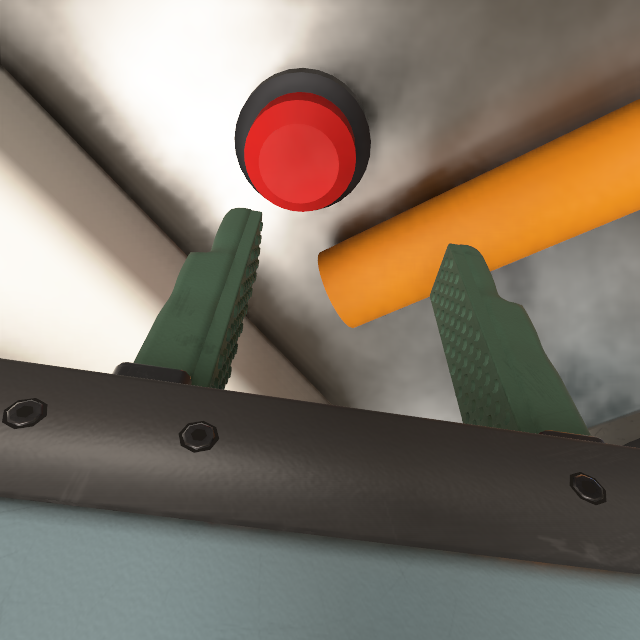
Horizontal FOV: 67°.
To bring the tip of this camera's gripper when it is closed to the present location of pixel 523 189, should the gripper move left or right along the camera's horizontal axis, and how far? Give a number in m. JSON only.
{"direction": "right", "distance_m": 0.062}

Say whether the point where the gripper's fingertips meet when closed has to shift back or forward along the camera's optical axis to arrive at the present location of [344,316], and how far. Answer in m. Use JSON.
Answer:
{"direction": "forward", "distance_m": 0.047}

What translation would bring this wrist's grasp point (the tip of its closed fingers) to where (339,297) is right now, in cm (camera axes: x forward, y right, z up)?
(4.3, -0.2, -1.1)

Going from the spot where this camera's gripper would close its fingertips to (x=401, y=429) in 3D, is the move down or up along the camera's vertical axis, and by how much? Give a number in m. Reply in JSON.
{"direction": "down", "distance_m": 0.035}

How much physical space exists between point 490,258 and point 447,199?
27 millimetres

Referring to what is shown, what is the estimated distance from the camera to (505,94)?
0.179 meters

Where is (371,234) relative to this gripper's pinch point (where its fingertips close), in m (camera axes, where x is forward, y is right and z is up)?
(0.042, 0.011, 0.014)

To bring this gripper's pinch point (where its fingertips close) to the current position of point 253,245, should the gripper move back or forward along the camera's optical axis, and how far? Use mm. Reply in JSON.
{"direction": "back", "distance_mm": 22}

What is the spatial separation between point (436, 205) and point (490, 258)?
0.028 metres

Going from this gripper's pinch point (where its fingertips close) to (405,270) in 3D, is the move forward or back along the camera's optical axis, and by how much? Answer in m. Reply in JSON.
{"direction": "forward", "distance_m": 0.034}

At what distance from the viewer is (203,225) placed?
0.216 metres

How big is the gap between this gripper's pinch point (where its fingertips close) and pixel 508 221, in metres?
0.063

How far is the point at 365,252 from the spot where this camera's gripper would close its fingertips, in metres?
0.041

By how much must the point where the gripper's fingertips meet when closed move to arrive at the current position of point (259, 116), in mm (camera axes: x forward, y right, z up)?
(15, -30, 49)

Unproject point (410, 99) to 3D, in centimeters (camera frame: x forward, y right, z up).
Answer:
(18.1, 3.4, 8.2)

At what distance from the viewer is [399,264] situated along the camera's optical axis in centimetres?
18.5

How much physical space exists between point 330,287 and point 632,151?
11.2 centimetres

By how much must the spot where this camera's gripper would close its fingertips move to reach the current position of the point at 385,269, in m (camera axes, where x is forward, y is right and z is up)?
(0.036, 0.016, -0.001)

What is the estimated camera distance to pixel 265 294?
0.776 ft

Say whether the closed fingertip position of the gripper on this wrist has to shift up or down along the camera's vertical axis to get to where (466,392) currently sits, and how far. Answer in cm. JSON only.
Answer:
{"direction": "down", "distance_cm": 3.7}
